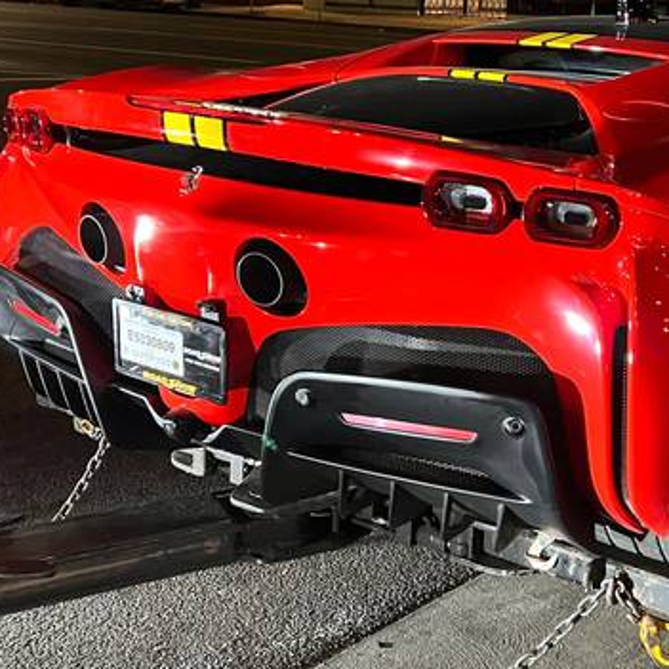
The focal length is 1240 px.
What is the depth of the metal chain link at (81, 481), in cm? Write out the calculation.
Opposite edges: (105, 435), (57, 522)
Actual size ≈ 30.5 cm
Size in the image = √((105 - 57)² + (522 - 435)²) = 99 px
Distance from the camera = focal length · actual size / size in the image = 1240 · 30.5 / 99 = 382.0 cm
